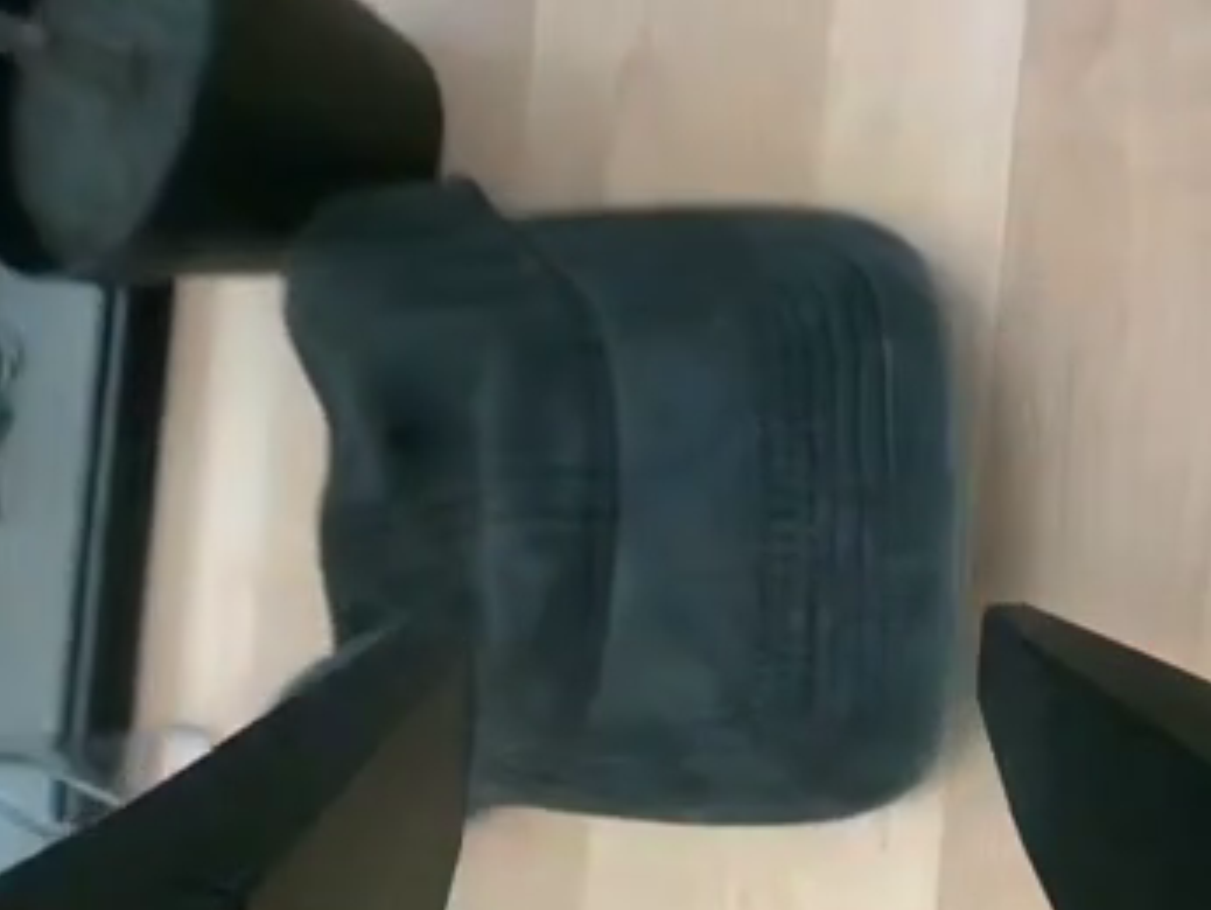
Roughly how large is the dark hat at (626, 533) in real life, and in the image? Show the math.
Actual span ≈ 14.3 cm
Edge pixels: (626, 215), (626, 813)
Span in pixels = 813 - 215 = 598 px
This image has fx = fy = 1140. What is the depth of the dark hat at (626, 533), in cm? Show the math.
Distance from the camera = focal length · actual span / span in pixels = 1140 · 14.3 / 598 = 27.3 cm
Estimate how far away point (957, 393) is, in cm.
23.8
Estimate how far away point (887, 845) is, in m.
0.259
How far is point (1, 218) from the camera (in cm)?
31.7
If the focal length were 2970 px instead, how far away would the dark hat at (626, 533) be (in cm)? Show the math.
Distance from the camera = focal length · actual span / span in pixels = 2970 · 14.3 / 598 = 71.0 cm
